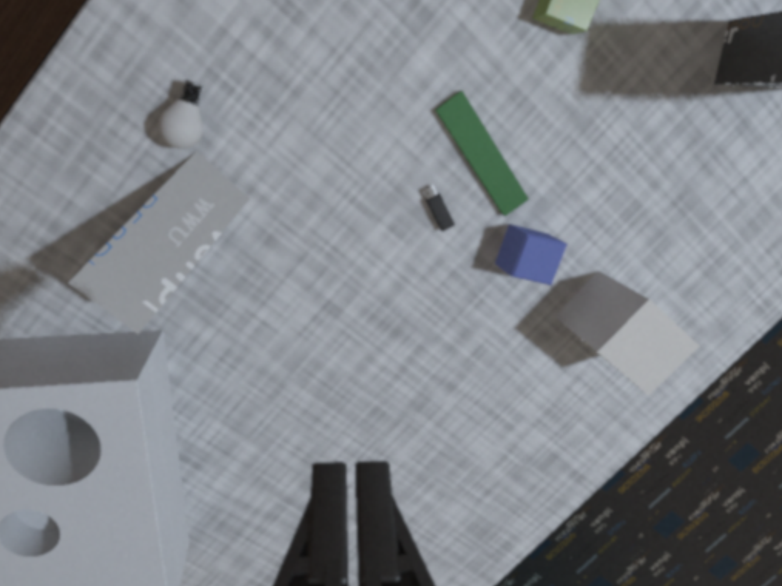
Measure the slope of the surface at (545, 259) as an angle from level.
Approximately 0 deg.
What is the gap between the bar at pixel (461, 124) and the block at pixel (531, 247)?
Approximately 0.7 centimeters.
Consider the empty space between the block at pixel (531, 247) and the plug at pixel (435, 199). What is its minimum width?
Approximately 3.9 centimeters.
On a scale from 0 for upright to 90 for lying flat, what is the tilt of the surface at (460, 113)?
Approximately 90 deg.
